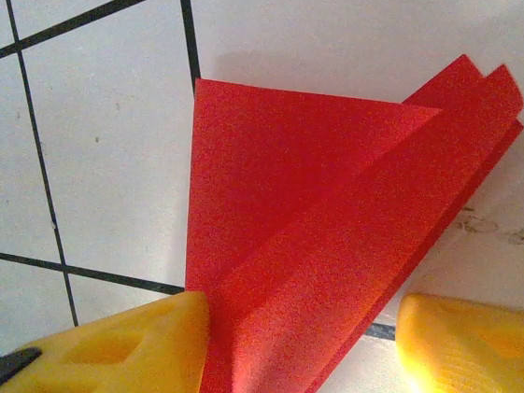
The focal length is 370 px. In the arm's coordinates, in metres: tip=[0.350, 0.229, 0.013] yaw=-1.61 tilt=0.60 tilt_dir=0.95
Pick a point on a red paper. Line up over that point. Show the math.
Red paper: at (324, 194)
Where the gripper would land: (306, 308)
Gap right in the picture ~ 0.004 m
Gap up in the picture ~ 0.029 m
Picture right, in the arm's axes = (cos(yaw), sin(yaw)) = (cos(-1.61), sin(-1.61)) = (-0.039, -0.999)
Picture up, in the arm's axes = (-sin(yaw), cos(yaw)) = (0.999, -0.039)
Move = gap right * picture right + gap up * picture up = 0.004 * (-0.039, -0.999) + 0.029 * (0.999, -0.039) = (0.029, -0.005) m
New position = tip + move = (0.350, 0.229) + (0.029, -0.005) = (0.379, 0.224) m
Length of the move = sqrt(0.029**2 + (-0.005)**2) = 0.029 m
Lined up already (within 0.02 m)? 0.029 >= 0.02, so no
